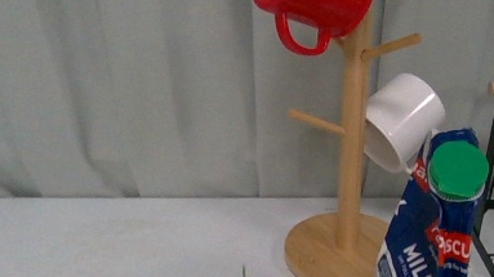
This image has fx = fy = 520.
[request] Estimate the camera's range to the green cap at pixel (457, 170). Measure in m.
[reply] 0.265 m.
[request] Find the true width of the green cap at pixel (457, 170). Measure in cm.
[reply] 2.9 cm.
